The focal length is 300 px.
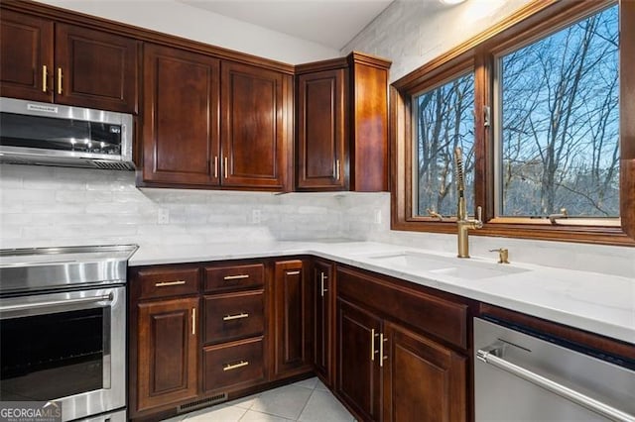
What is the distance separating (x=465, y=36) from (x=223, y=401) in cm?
264

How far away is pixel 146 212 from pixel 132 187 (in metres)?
0.20

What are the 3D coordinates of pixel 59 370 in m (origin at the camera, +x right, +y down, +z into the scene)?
(-1.27, 0.79, 1.48)

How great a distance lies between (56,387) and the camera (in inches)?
58.3

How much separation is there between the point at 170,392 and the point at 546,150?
2372mm

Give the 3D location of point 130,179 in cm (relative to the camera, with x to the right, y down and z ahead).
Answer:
(-134, -22, 216)

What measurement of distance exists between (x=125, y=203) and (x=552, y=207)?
8.48 feet

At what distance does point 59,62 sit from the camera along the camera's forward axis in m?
1.72

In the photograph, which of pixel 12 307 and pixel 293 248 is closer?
pixel 12 307

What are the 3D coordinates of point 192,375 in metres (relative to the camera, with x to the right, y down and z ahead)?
(-0.72, 0.96, 1.75)

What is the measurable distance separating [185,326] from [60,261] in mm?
706

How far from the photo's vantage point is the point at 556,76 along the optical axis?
1449 millimetres

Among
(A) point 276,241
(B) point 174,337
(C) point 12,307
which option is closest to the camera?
(C) point 12,307

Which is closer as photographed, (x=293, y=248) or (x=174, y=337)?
(x=174, y=337)

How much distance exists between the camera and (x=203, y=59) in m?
2.09

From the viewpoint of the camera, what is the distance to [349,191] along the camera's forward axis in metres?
2.24

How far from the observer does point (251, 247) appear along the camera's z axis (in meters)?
2.12

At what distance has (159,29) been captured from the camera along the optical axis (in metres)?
2.24

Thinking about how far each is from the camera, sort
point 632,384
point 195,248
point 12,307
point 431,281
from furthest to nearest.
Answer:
point 195,248 > point 12,307 > point 431,281 > point 632,384

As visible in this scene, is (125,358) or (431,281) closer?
(431,281)

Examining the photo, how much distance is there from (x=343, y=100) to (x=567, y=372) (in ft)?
6.42

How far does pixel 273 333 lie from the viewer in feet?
6.48

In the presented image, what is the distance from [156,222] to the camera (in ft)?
7.32
